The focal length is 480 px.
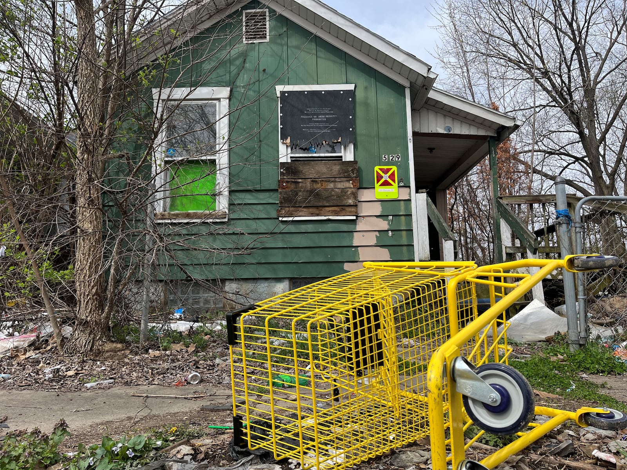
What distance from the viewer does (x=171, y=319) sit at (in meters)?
7.11

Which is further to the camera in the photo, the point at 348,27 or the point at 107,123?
the point at 348,27

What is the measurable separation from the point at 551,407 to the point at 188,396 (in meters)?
3.15

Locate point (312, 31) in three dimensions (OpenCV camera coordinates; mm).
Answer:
(-10, -3330, 7816)

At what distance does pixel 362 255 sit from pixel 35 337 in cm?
476

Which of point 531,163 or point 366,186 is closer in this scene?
point 366,186

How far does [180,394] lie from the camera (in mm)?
4574

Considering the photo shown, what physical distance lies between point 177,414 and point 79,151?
366 centimetres

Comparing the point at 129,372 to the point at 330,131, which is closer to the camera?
the point at 129,372

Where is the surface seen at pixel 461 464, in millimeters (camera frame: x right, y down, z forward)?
(572, 887, 1844)

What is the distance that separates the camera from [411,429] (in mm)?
2996

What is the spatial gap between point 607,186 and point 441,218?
15151 millimetres

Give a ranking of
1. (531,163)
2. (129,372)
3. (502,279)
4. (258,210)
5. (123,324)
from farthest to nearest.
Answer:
(531,163) → (258,210) → (123,324) → (129,372) → (502,279)

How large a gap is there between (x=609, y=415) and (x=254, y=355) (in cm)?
388

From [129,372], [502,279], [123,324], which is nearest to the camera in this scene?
[502,279]

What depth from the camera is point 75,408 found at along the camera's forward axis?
4.22 meters

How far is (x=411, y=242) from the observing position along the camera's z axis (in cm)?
758

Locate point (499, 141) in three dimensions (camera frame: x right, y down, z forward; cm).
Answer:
(344, -172, 885)

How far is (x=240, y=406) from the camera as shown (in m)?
3.31

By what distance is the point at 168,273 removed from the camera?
6.95 m

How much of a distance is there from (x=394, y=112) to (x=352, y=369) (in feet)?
17.3

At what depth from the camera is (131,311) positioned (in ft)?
21.2

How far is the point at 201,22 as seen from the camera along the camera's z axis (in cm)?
742
